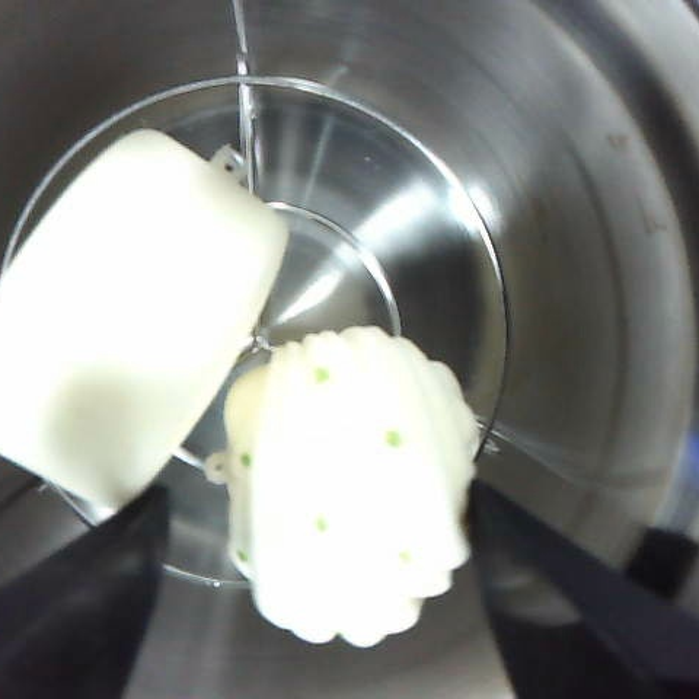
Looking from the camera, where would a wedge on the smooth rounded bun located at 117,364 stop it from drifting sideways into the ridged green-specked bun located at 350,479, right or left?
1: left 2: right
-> 2
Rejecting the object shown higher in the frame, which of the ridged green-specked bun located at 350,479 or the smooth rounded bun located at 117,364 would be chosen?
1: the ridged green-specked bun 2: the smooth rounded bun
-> 1
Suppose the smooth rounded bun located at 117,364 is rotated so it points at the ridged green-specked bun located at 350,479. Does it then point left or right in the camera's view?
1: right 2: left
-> 1
